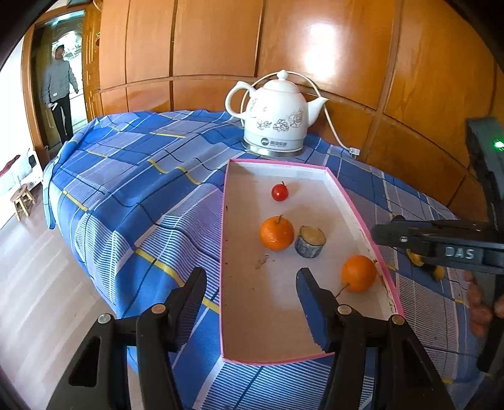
Q: If you crop this photo from the bottom edge upward, is the white teapot the last of the two to be cut away, compared with the orange at pixel (277, 231)?
A: yes
Q: If a printer prints this photo starting from its top edge, which of the white teapot or the orange at pixel (277, 231) gets printed first?
A: the white teapot
